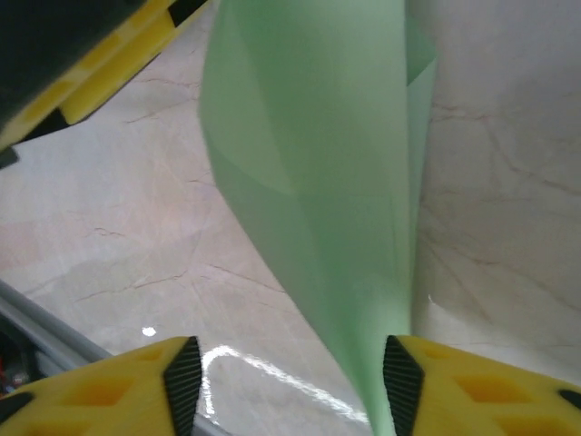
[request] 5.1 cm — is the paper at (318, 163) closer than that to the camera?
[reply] no
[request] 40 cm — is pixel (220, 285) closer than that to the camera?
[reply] yes
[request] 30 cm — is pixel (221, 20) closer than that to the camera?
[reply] yes
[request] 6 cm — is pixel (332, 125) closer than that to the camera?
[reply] no
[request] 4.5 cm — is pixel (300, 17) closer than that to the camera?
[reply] no
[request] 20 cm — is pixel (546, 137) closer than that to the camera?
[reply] yes
